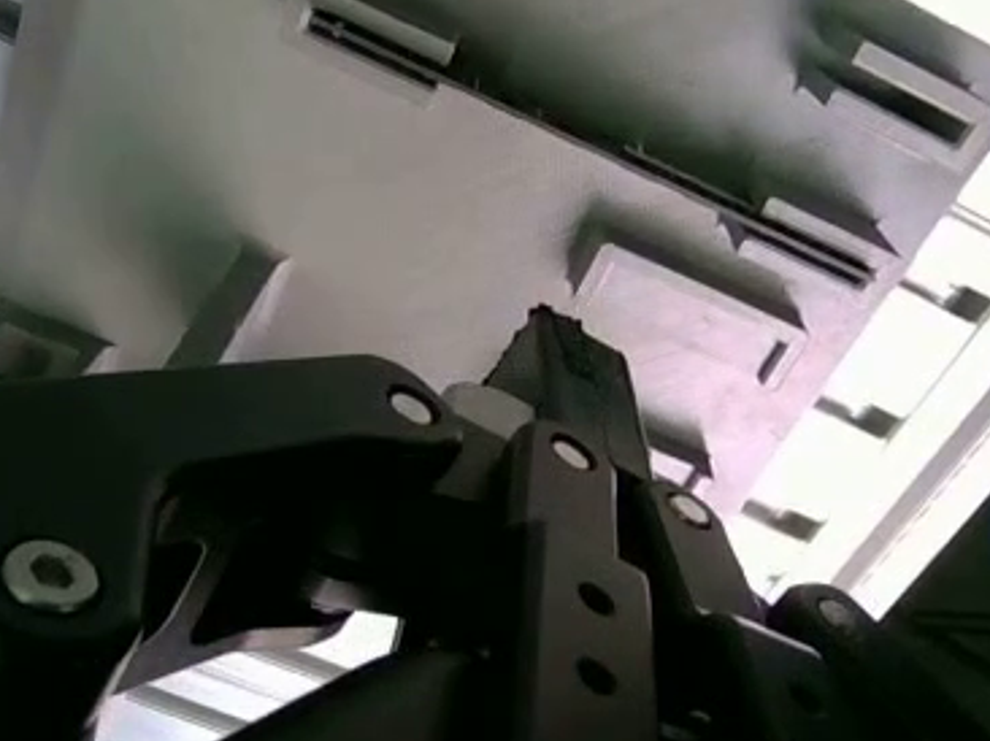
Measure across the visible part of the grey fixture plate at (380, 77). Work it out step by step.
Real span ≈ 21.9 cm
Opposite edges: (26, 17), (927, 230)
Apparent span = sqrt((927 - 26)^2 + (230 - 17)^2) = 926 px
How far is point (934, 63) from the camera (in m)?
0.241
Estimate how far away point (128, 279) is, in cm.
27.9
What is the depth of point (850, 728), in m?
0.094
